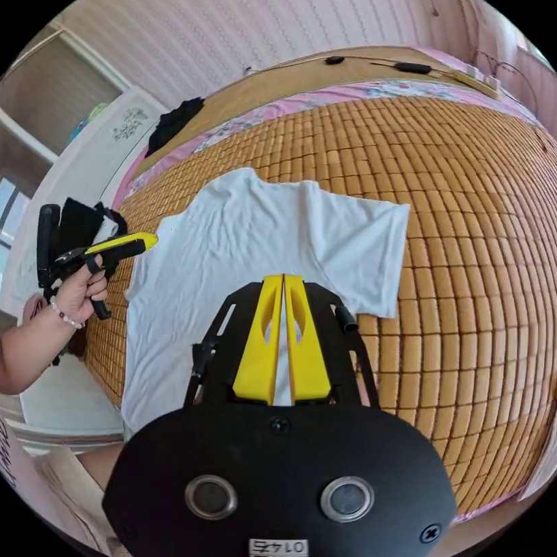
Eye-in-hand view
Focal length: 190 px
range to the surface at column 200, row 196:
40.3 centimeters
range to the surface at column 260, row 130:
45.3 centimeters
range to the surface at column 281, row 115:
44.6 centimeters
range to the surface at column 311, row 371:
6.4 centimeters
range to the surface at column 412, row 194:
22.6 centimeters
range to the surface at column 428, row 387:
14.9 centimeters
